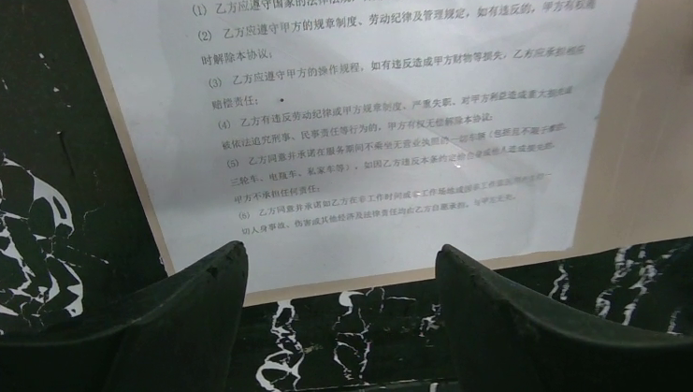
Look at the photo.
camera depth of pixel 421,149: 0.186 meters
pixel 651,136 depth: 0.201 meters
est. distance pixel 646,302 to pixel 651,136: 0.126 meters
